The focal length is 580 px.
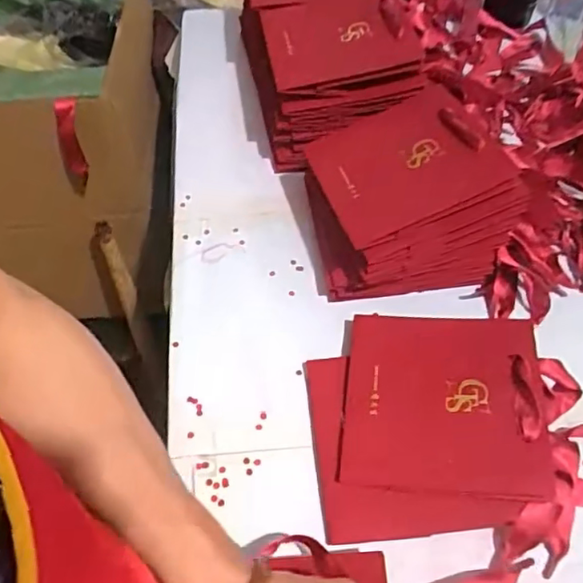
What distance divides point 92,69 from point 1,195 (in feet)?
1.350

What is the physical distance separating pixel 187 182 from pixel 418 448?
1.160 ft

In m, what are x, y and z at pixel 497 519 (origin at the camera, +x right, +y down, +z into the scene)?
(0.137, 0.151, 0.382)

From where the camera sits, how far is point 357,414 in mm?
428

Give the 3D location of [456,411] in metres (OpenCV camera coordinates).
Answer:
(0.119, 0.086, 0.414)

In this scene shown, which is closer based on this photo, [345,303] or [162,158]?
[345,303]

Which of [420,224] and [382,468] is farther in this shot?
[420,224]

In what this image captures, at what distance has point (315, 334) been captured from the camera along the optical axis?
48.6 cm

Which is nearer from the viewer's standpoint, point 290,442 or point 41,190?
point 290,442

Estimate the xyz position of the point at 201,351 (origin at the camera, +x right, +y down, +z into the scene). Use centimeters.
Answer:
(-7.5, 5.0, 47.9)

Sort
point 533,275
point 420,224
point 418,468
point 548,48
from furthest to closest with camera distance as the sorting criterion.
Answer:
point 548,48
point 533,275
point 420,224
point 418,468

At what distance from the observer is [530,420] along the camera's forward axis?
396 millimetres

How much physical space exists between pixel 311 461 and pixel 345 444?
2.8 centimetres

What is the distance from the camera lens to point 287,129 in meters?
0.566

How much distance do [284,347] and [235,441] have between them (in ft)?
0.291

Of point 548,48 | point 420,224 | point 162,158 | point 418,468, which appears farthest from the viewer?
point 162,158

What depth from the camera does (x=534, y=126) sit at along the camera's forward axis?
0.636 metres

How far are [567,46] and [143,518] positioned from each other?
2.502 feet

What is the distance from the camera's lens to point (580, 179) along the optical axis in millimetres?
575

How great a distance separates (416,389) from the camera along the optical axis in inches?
16.82

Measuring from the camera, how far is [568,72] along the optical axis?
636mm

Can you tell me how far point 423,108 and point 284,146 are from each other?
0.140 m

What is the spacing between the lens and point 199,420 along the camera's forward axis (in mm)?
441
